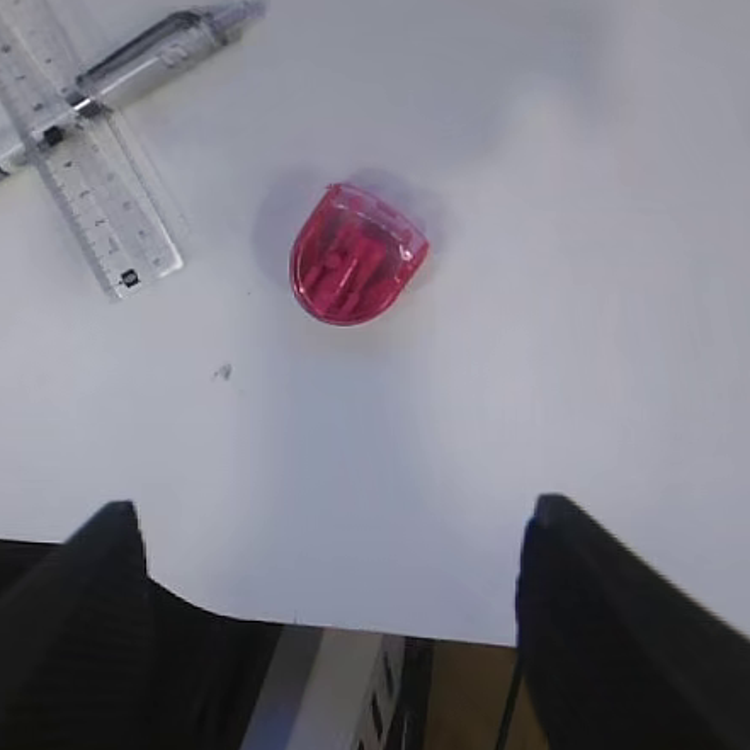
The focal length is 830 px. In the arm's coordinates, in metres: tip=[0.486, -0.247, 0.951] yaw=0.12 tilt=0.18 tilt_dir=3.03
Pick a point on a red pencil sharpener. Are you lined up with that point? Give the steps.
Red pencil sharpener: pixel (356, 255)
Where the gripper would land: (401, 256)
Offset right in the image ≈ -0.014 m
Offset up in the image ≈ -0.001 m
Image right, in the arm's axes = (cos(yaw), sin(yaw)) = (cos(0.12), sin(0.12)) = (0.993, 0.120)
Image up, in the arm's axes = (-sin(yaw), cos(yaw)) = (-0.120, 0.993)
Move = offset right × image right + offset up × image up = -0.014 × (0.993, 0.120) + (-0.001) × (-0.120, 0.993) = (-0.014, -0.003) m
Target = tip + move = (0.486, -0.247) + (-0.014, -0.003) = (0.472, -0.250) m
Distance to move = √((-0.014)² + (-0.003)²) = 0.014 m
Lined up (within 0.02 m)? 0.014 < 0.02, so yes
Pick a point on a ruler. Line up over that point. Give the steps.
Ruler: pixel (106, 191)
Where the gripper would land: (401, 256)
Offset right in the image ≈ -0.095 m
Offset up in the image ≈ 0.013 m
Image right, in the arm's axes = (cos(yaw), sin(yaw)) = (cos(0.12), sin(0.12)) = (0.993, 0.120)
Image up, in the arm's axes = (-sin(yaw), cos(yaw)) = (-0.120, 0.993)
Move = offset right × image right + offset up × image up = -0.095 × (0.993, 0.120) + 0.013 × (-0.120, 0.993) = (-0.096, 0.002) m
Target = tip + move = (0.486, -0.247) + (-0.096, 0.002) = (0.390, -0.245) m
Distance to move = √((-0.096)² + 0.002²) = 0.096 m
Lined up already (within 0.02 m)? 0.096 ≥ 0.02, so no
